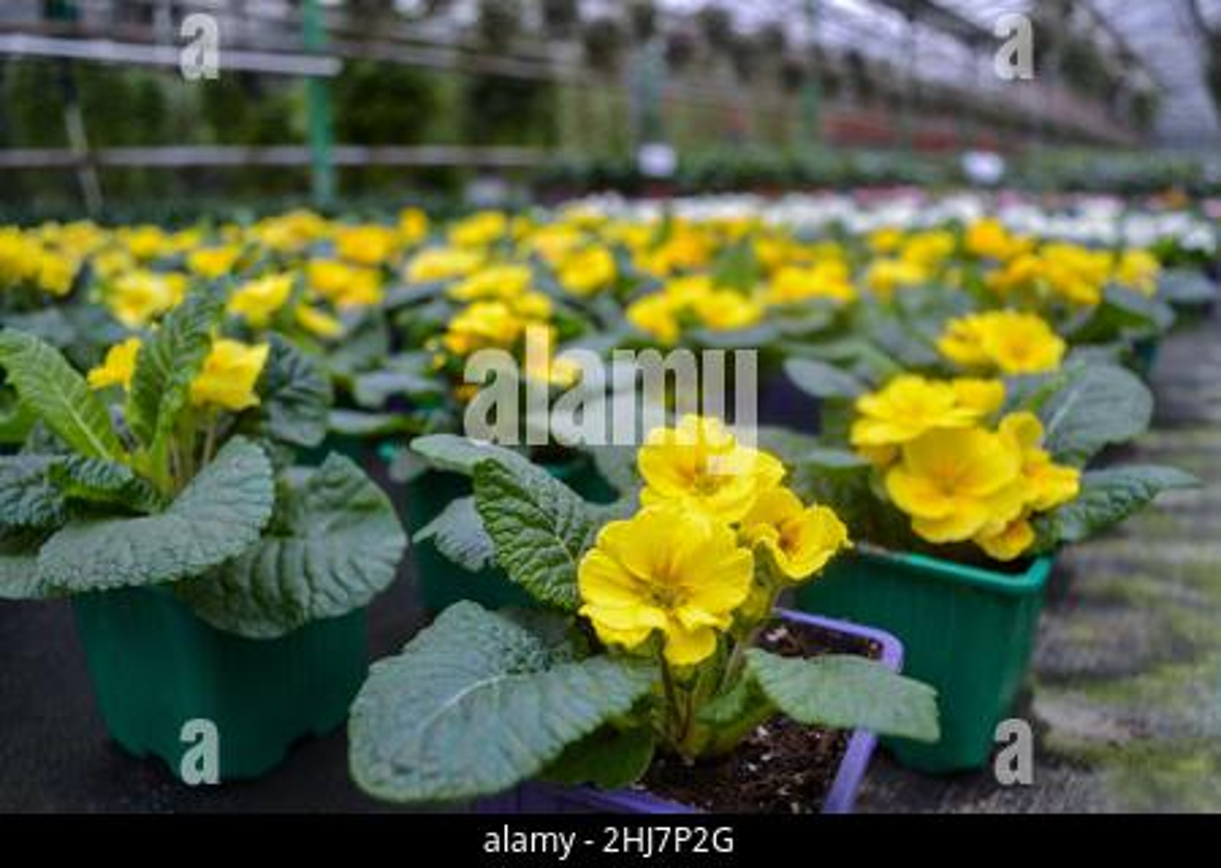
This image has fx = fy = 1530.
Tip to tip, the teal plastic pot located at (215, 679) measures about 3.8 inches.
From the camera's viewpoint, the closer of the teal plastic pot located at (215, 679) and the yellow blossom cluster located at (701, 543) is the yellow blossom cluster.
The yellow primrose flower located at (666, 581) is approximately 1.8 inches in width.
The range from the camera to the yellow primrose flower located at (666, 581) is 15.9 inches.
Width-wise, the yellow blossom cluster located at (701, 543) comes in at 2.5 inches.
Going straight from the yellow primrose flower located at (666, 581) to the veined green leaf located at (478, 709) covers 2.4 inches.
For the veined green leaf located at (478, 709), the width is 1.9 inches.
